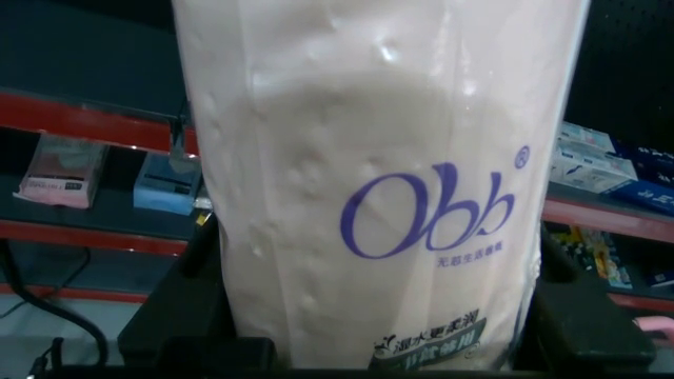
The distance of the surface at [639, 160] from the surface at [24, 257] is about 139.6 centimetres.
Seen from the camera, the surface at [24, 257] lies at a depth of 94.8 centimetres.
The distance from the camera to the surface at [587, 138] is 51.6 centimetres.
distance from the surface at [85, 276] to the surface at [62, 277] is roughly 5.5 centimetres
